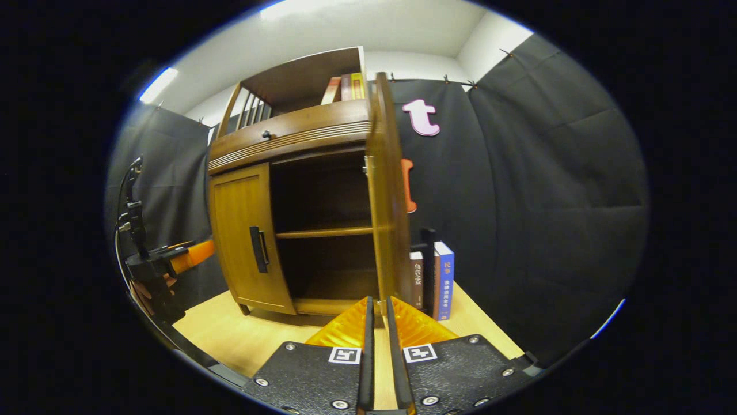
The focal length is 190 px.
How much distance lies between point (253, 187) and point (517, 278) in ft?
4.147

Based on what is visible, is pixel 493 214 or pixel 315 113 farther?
pixel 493 214

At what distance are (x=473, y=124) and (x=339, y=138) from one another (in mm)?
896

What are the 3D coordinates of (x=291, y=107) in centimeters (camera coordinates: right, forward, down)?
(-45.1, 82.2, -67.7)

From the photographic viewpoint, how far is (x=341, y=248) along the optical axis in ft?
2.726

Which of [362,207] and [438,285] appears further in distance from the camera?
[362,207]

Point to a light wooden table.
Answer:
[242, 334]

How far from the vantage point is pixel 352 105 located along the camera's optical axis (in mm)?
425

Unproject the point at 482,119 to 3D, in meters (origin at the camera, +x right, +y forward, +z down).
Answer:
(0.697, 0.853, -0.652)

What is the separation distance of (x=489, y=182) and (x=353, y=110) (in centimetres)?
82.5

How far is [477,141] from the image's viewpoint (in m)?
0.853

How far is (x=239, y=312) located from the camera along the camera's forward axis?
1.745 ft

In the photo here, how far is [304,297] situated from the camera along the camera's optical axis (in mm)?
575

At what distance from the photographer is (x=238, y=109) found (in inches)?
39.55

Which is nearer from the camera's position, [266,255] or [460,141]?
[266,255]

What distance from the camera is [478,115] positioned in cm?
86.8

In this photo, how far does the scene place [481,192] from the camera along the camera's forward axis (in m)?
0.861

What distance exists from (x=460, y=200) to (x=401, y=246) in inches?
34.41
